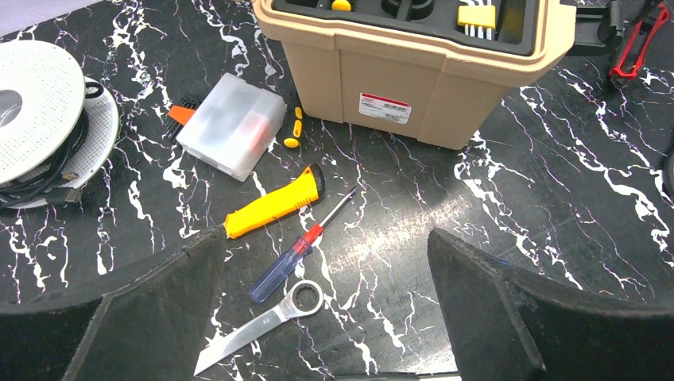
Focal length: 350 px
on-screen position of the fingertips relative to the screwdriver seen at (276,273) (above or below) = above
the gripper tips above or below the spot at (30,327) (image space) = above
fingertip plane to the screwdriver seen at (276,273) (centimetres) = 8
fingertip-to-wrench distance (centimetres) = 23
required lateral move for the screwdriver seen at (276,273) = left
